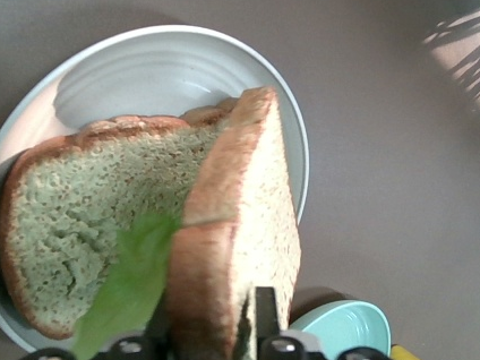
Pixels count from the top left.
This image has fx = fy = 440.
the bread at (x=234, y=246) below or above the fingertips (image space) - above
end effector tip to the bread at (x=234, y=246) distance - 4.8 cm
